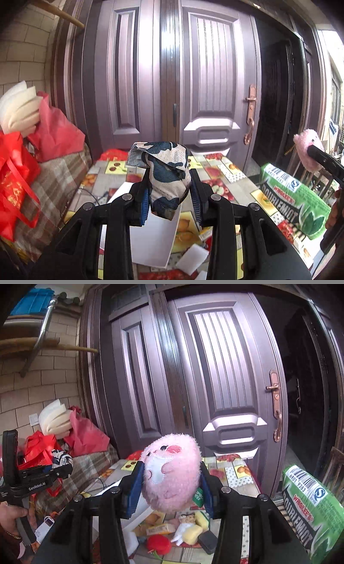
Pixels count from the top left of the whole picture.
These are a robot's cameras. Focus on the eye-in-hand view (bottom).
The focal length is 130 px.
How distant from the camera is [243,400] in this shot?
0.83 meters

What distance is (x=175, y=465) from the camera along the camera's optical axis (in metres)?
0.10

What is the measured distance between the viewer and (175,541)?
0.922 ft

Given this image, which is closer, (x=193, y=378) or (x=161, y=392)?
(x=193, y=378)

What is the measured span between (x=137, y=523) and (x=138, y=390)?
93.9 centimetres

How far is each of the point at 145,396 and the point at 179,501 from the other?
101.2cm

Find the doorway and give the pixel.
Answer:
[305,392]

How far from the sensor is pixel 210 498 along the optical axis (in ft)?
0.23

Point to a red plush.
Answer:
(159,544)

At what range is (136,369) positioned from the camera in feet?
3.24

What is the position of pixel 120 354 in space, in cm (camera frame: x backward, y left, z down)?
(-98.2, 45.0, -67.1)

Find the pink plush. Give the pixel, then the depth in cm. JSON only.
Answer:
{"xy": [172, 476], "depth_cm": 9.2}

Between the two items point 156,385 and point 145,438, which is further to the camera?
point 145,438

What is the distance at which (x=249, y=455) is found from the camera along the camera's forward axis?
2.999 ft

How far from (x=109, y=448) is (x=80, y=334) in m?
1.14

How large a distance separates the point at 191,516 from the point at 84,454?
77.9 cm

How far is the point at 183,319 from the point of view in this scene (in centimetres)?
77.2

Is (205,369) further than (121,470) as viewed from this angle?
Yes

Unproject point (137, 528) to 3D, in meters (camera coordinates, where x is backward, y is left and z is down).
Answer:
(-0.356, 0.115, 0.339)

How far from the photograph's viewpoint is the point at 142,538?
274 millimetres
